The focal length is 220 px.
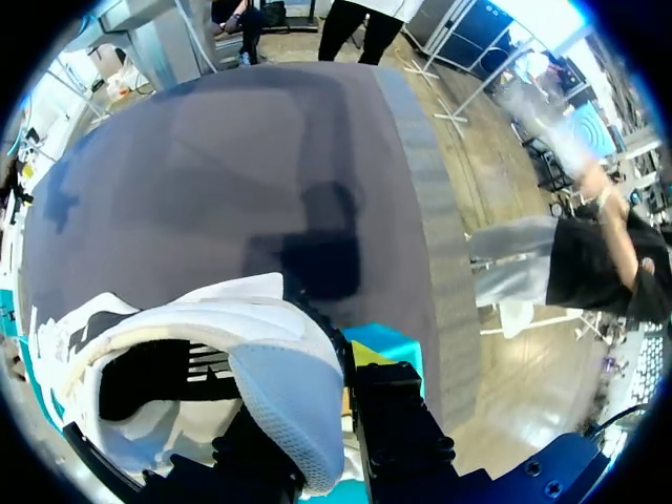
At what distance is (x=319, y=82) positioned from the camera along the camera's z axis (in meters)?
0.408

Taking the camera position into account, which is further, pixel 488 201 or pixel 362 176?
pixel 488 201

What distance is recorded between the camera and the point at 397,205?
0.394 meters

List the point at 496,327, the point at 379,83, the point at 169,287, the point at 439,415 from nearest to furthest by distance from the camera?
the point at 169,287, the point at 439,415, the point at 379,83, the point at 496,327

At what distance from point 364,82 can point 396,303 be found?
53.0 centimetres

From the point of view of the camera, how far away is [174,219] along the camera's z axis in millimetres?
318

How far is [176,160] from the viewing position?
0.329m

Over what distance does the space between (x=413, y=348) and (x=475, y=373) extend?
332mm

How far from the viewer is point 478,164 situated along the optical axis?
1.471m

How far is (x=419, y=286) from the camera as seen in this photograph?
0.382 meters

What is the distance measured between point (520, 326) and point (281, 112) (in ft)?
4.502

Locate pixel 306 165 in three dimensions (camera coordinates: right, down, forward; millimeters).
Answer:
(-51, -164, 372)

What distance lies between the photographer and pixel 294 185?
0.364 m

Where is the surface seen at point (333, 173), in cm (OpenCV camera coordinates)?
(-0.2, -14.9, 37.9)

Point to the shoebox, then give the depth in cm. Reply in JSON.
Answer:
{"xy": [383, 340], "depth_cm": 25.3}

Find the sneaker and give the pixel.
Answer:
(264, 358)

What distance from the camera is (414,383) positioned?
7.5cm

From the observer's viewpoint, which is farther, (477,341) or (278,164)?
(477,341)

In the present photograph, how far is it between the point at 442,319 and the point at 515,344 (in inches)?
70.15
